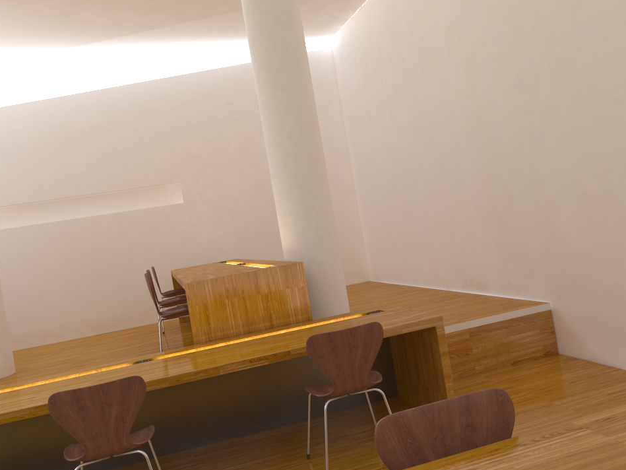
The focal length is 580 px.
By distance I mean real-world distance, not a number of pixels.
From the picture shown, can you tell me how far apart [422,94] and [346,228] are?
2.55 m

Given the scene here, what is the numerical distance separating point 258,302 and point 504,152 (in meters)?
2.24

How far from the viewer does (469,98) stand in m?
4.81

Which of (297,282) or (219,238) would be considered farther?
(219,238)

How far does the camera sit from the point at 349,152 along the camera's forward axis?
774cm

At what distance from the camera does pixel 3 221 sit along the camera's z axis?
684 centimetres

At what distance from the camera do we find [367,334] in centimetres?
279

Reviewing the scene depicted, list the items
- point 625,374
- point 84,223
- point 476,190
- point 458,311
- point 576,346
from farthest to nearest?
1. point 84,223
2. point 476,190
3. point 458,311
4. point 576,346
5. point 625,374

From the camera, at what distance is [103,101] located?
697 centimetres

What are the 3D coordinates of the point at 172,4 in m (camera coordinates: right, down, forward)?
(-1.38, -2.27, 5.75)

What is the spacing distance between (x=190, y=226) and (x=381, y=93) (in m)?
2.78

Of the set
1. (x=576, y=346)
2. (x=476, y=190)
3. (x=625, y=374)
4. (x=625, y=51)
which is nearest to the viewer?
(x=625, y=51)

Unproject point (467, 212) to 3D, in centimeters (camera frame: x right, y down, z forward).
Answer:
(136, -19, 514)

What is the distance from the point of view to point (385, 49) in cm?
619

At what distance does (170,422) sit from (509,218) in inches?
114

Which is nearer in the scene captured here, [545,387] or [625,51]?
[625,51]

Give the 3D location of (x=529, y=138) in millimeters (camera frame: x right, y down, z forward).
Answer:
(1543, -689, 4175)

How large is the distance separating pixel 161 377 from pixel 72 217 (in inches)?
192

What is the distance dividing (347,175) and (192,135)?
2059 millimetres

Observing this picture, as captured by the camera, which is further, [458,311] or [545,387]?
[458,311]

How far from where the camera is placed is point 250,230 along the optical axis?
7.38 m

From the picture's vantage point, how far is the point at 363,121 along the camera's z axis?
7.12 metres

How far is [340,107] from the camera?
775 cm
